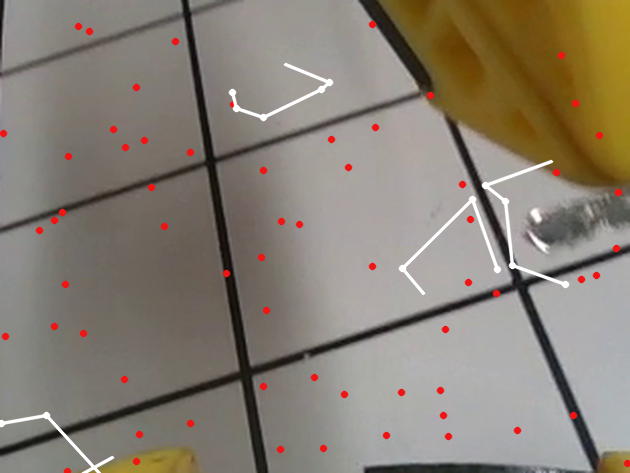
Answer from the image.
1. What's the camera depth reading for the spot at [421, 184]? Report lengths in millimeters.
306 mm
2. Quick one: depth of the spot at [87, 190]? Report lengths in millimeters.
348 mm
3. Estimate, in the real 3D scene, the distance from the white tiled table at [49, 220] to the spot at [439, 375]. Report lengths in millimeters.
181 mm
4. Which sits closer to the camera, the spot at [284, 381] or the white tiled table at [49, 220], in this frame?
The spot at [284, 381]
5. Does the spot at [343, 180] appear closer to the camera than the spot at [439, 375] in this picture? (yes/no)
No
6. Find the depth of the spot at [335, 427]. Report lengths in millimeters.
262 mm
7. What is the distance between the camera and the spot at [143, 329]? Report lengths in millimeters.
302 mm
